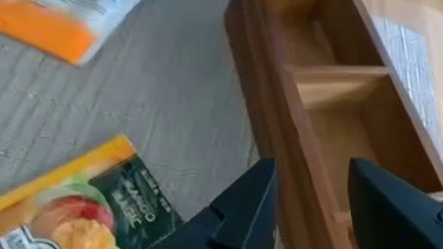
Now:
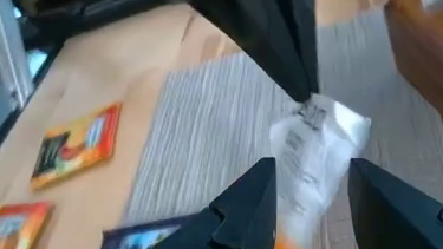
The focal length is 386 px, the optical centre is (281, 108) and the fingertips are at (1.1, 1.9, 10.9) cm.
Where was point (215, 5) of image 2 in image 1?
out of view
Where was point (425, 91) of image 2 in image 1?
[234, 41]
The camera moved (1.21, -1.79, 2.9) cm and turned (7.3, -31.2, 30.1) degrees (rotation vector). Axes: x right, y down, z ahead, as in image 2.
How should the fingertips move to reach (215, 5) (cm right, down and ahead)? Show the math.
In image 1: out of view, so can't triangulate
Estimated depth: about 17.7 cm
Right of the camera = (x - centre x) * depth / focal length = (215 - 281) * 17.7 / 386 = -3.0 cm
Down from the camera = (y - centre y) * depth / focal length = (5 - 108) * 17.7 / 386 = -4.7 cm
Offset = (right, down, depth) - fingertips = (-3.0, -4.7, 17.7) - (1.1, 1.9, 10.9) = (-4.1, -6.6, 6.8) cm
Between the fingers? no
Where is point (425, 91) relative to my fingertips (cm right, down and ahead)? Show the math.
In image 1: (234, 41)
Lens distortion: small
Corrected for the turn = (234, 41) rotated by (-7.3, 31.2, -30.1) degrees = (427, 64)
Shift in y = 64 - 91 = -27 px
Pixels from centre = 64 - 108 = -44 px
Depth = (focal length * move down - pixels from centre * move ahead) / shift = (386 * (-1.79) - (-44) * 2.9) / (-27) = (-690.94 - (-127.6)) / (-27) = -563.34 / (-27) = 20.9 cm
Right of the camera = (x - centre x) * depth / focal length = (425 - 281) * 20.9 / 386 = 7.8 cm
Down from the camera = (y - centre y) * depth / focal length = (91 - 108) * 20.9 / 386 = -0.9 cm
Offset = (right, down, depth) - fingertips = (7.8, -0.9, 20.9) - (1.1, 1.9, 10.9) = (6.7, -2.8, 10.0) cm
Between the fingers? no
